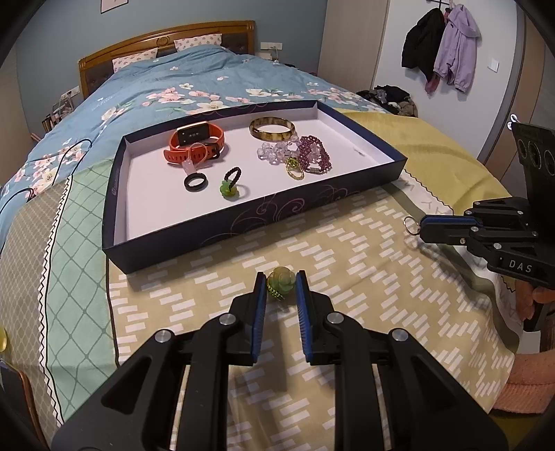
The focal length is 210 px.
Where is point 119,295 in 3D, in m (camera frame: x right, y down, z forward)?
(-0.113, 0.051, 0.113)

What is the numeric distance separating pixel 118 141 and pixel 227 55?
153.9cm

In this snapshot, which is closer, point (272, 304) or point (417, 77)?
point (272, 304)

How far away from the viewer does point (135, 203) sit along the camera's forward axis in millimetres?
170

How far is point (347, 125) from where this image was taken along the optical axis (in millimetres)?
275

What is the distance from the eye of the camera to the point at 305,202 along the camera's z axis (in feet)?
0.555

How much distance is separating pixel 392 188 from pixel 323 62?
8.711ft

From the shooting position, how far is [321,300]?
9.5 cm

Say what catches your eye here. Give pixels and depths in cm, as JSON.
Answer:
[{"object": "green flower charm", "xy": [280, 280], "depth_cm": 12.2}]

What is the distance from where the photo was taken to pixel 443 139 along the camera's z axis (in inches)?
14.77

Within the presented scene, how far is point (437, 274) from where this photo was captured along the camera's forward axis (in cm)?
14.6

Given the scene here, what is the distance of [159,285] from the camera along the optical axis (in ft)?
0.409

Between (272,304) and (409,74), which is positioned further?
(409,74)

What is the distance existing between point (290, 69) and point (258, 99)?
2.367 feet

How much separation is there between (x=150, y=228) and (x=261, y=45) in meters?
2.459

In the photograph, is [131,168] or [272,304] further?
[131,168]

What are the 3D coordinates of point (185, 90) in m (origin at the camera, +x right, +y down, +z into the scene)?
(-0.354, -0.495, 0.627)

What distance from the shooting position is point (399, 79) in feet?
4.310
